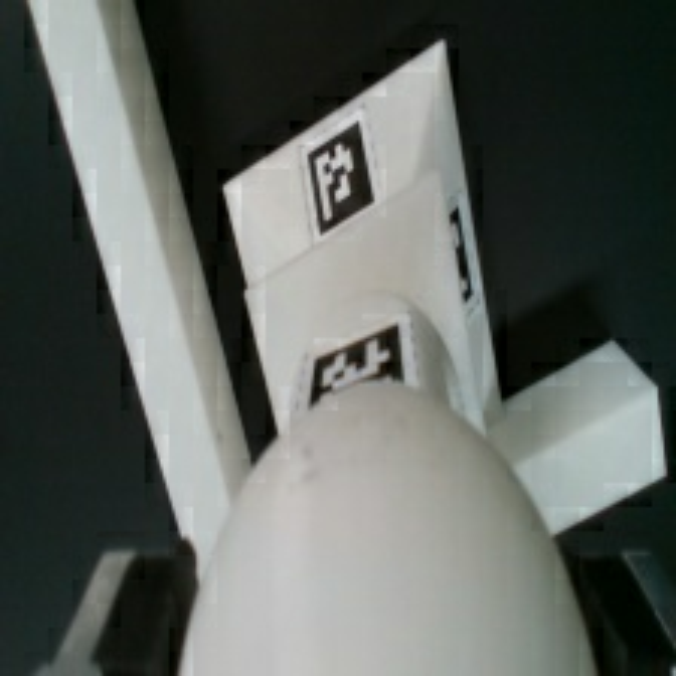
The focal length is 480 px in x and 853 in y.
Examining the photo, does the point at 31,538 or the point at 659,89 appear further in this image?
the point at 31,538

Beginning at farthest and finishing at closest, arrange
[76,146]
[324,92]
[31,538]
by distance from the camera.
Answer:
1. [31,538]
2. [324,92]
3. [76,146]

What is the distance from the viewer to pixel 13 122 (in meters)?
0.185

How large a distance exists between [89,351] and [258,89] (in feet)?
0.312

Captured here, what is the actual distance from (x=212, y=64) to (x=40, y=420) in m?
0.115

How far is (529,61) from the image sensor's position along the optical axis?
0.588 ft

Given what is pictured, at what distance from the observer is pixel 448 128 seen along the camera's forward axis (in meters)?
0.173

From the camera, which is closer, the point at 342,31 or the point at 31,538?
the point at 342,31

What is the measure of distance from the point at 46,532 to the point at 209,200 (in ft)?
0.381

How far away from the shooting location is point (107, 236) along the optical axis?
0.545 feet

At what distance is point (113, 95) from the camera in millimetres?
159

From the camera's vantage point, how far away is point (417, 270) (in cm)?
13.1

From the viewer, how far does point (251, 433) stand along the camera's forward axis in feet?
0.675

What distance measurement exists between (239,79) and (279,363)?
0.078 meters

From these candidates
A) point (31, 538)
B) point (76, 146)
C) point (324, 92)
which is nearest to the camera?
point (76, 146)

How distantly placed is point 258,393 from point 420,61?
0.326ft

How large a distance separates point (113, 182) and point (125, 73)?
0.071 feet

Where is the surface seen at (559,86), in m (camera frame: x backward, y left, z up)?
(-0.181, -0.082, 0.052)

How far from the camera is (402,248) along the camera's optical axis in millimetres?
130

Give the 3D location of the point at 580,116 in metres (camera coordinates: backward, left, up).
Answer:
(-0.182, -0.091, 0.046)

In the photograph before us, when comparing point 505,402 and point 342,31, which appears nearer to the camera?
point 342,31

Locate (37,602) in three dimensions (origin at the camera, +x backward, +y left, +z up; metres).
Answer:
(-0.221, 0.141, -0.070)

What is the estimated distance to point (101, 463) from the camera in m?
0.209
